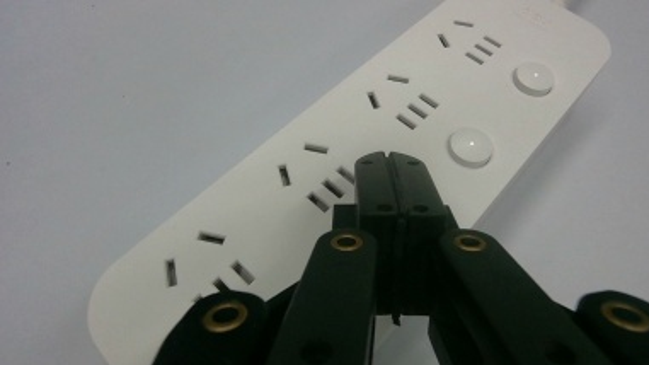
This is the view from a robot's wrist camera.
[request] To grasp the round white button, what opening width is needed, in centimeters? Reply in plain English.
[reply] Around 1.5 cm across.
[request] what is distance of the round white button to the camera
Report lengths in centimeters. Reply in plain English.
[reply] Looks like 12.3 cm.
[request] Quick check: how far is the round white button at pixel [472, 144] from the strip at pixel [350, 121], in centimeters? Reply in plain English.
[reply] That's roughly 4.2 cm.
